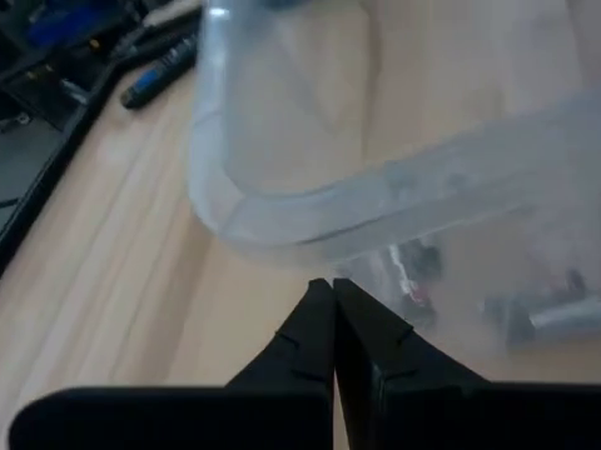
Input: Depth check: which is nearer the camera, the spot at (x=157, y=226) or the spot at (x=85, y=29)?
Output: spot at (x=157, y=226)
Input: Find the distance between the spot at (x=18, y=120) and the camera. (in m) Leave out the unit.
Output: 3.442
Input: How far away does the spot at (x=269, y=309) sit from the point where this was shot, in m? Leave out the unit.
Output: 0.245
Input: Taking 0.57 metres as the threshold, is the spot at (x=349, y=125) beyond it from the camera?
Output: nope
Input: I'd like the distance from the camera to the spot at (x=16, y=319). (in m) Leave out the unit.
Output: 0.355
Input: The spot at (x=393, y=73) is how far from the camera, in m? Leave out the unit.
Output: 0.321
